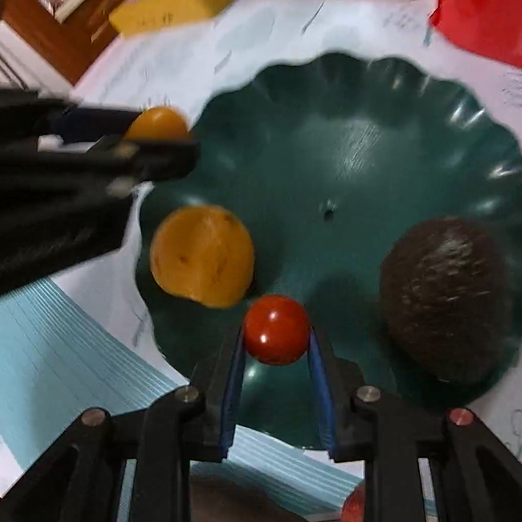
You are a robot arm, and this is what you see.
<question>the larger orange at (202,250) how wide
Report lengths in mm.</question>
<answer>~52 millimeters</answer>
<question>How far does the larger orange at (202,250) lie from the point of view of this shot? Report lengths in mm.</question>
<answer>~136 millimeters</answer>
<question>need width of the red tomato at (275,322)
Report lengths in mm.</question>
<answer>~24 millimeters</answer>
